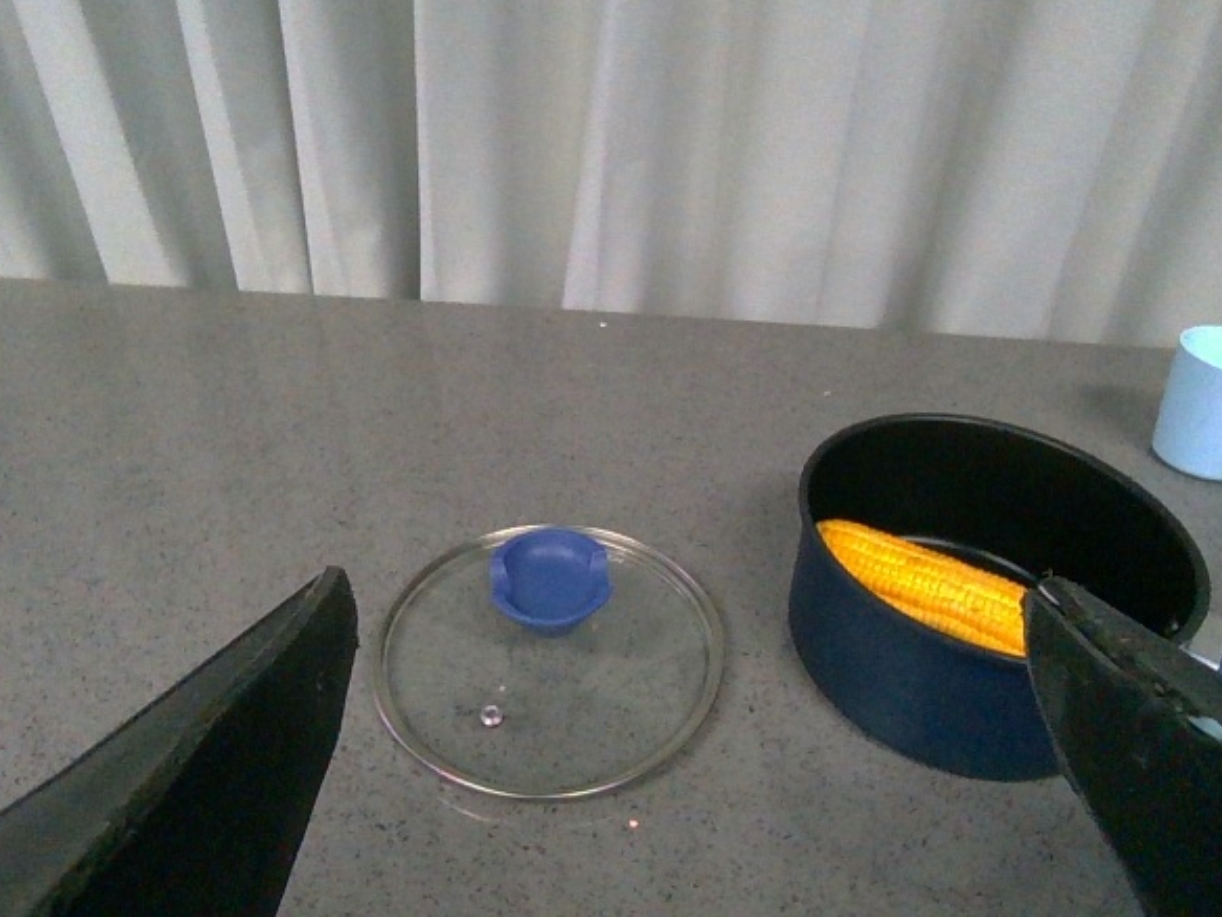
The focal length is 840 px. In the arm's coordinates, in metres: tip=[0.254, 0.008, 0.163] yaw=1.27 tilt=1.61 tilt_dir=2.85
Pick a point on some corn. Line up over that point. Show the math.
Corn: pixel (963, 601)
Where the gripper would land: below the picture
Error right in the picture ≈ 0.153 m
Error up in the picture ≈ 0.208 m
Picture right, in the arm's axes = (cos(yaw), sin(yaw)) = (cos(1.27), sin(1.27)) = (0.296, 0.955)
Picture up, in the arm's axes = (-sin(yaw), cos(yaw)) = (-0.955, 0.296)
Move = error right × picture right + error up × picture up = 0.153 × (0.296, 0.955) + 0.208 × (-0.955, 0.296) = (-0.153, 0.208) m
New position = tip + move = (0.254, 0.008) + (-0.153, 0.208) = (0.101, 0.216) m
Distance to move = √((-0.153)² + 0.208²) = 0.258 m
Lined up to begin with (within 0.02 m)? 0.258 ≥ 0.02, so no
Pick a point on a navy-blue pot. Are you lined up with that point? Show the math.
Navy-blue pot: pixel (1028, 507)
Where the gripper would land: below the picture
Error right in the picture ≈ 0.218 m
Error up in the picture ≈ 0.286 m
Picture right, in the arm's axes = (cos(yaw), sin(yaw)) = (cos(1.27), sin(1.27)) = (0.296, 0.955)
Picture up, in the arm's axes = (-sin(yaw), cos(yaw)) = (-0.955, 0.296)
Move = error right × picture right + error up × picture up = 0.218 × (0.296, 0.955) + 0.286 × (-0.955, 0.296) = (-0.209, 0.293) m
New position = tip + move = (0.254, 0.008) + (-0.209, 0.293) = (0.045, 0.301) m
Distance to move = √((-0.209)² + 0.293²) = 0.360 m
Lined up (within 0.02 m)? 0.360 ≥ 0.02, so no
